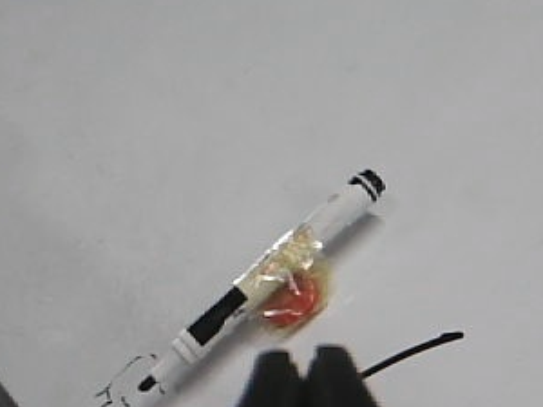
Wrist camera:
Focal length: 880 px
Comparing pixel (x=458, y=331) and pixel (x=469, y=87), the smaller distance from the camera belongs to pixel (x=458, y=331).
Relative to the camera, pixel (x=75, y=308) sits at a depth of 0.451 metres.
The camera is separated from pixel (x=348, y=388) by 0.101 metres.
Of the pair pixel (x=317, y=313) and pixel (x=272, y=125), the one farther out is pixel (x=272, y=125).
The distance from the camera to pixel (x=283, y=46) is 0.528 metres.
